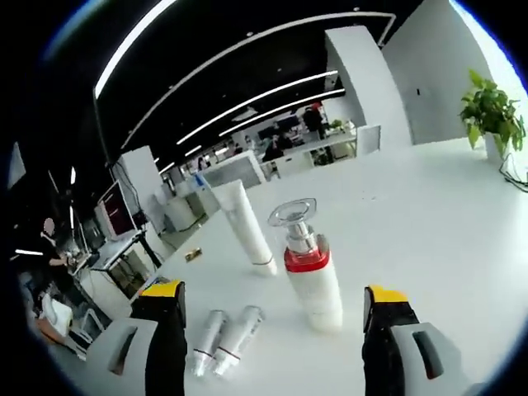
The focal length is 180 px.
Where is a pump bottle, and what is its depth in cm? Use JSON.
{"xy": [312, 276], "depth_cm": 12.7}
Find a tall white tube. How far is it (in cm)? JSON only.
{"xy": [243, 224], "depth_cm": 27.2}
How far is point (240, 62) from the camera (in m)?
2.348
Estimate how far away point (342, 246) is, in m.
0.315
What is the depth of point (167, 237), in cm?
347.9
